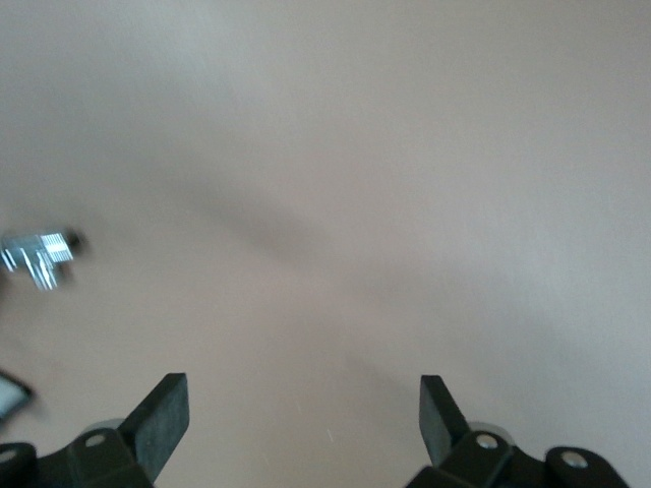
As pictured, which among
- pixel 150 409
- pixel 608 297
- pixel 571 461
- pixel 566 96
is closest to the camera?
pixel 571 461

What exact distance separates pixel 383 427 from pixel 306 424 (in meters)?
0.063

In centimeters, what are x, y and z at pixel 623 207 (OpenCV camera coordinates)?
(21.0, -2.9, 27.9)

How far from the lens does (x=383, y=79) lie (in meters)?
0.269

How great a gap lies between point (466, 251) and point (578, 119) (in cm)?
11.7

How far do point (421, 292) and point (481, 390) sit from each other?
9.6 centimetres

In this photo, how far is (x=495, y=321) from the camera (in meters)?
0.299

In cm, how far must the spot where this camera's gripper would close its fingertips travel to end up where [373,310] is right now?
14.5

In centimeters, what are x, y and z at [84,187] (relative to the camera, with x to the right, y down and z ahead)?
(-18.2, -4.5, 29.2)

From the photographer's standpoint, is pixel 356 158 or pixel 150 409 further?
pixel 356 158

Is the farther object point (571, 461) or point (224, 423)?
point (224, 423)

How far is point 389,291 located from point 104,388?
9.76 inches

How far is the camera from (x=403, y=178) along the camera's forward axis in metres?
0.281

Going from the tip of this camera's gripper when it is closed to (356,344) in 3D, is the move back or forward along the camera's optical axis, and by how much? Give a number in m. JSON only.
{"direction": "forward", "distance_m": 0.143}

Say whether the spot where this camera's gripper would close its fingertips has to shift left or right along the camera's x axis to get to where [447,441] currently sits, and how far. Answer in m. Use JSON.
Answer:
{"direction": "right", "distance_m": 0.045}

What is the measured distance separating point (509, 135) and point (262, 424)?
0.292 metres

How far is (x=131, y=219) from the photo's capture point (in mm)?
295

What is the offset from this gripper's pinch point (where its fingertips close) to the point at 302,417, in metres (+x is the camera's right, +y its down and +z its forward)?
(-0.011, 0.076, 0.157)

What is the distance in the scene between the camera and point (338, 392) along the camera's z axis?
0.316 meters

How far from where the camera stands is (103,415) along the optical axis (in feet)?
1.080

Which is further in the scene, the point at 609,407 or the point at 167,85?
the point at 609,407

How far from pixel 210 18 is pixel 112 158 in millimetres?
121

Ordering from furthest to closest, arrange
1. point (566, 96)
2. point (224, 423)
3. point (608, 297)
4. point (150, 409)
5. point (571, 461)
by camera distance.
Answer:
1. point (224, 423)
2. point (608, 297)
3. point (566, 96)
4. point (150, 409)
5. point (571, 461)

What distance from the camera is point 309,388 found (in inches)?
12.45

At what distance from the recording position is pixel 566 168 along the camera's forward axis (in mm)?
275

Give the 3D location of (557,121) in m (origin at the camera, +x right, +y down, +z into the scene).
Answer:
(0.158, -0.087, 0.269)

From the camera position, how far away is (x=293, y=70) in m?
0.271
